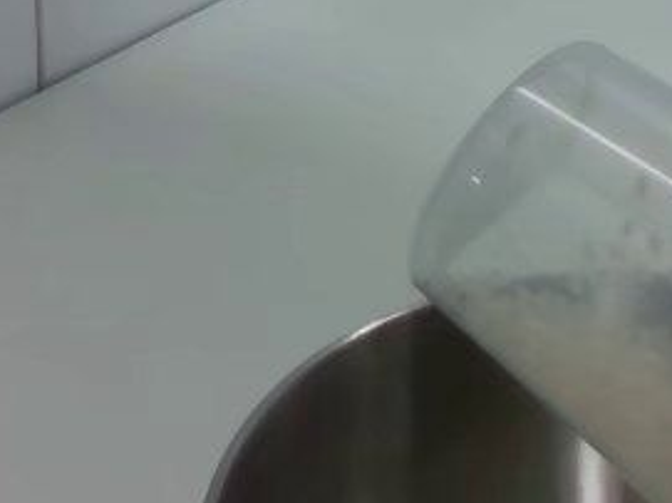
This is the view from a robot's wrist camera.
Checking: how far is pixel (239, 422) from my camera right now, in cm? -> Roughly 47.1 centimetres
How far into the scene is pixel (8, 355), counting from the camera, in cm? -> Roughly 49.3 centimetres
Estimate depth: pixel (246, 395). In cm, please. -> Roughly 48.2 centimetres
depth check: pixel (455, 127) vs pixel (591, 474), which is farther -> Pixel (455, 127)
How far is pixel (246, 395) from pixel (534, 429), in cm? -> Roughly 11.8 centimetres
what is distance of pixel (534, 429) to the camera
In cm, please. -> Roughly 39.5 centimetres
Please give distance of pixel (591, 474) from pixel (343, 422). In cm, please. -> Roughly 7.7 centimetres
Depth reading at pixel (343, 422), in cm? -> Roughly 36.0 centimetres
